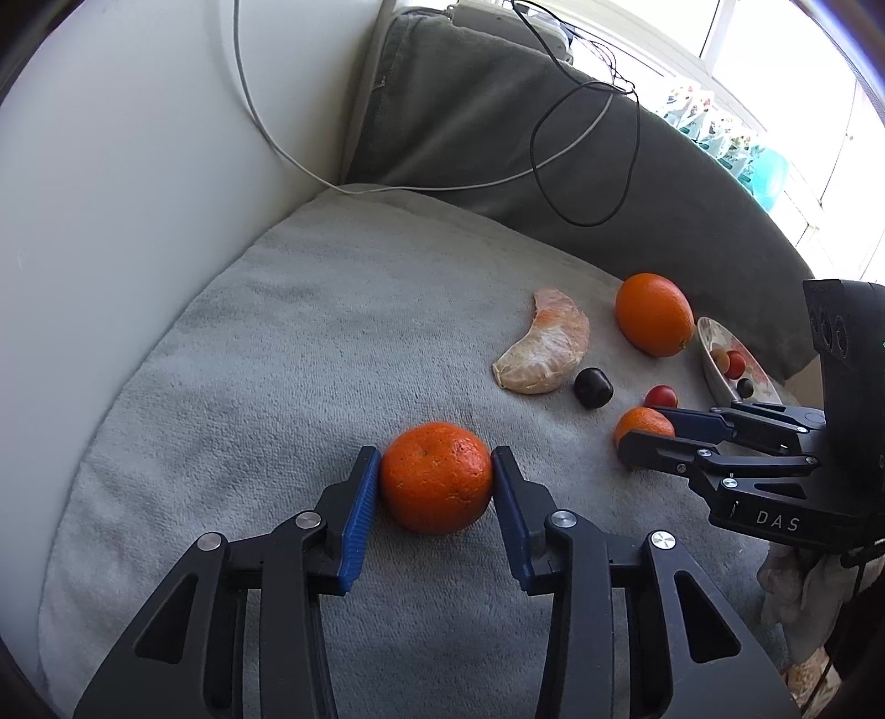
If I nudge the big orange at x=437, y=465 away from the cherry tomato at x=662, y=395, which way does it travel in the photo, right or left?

Left.

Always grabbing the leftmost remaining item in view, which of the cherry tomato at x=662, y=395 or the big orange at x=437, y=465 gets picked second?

The cherry tomato.

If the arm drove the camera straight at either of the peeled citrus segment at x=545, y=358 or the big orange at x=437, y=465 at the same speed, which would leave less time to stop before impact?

The big orange.

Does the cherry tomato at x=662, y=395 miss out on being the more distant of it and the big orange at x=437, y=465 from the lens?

No.

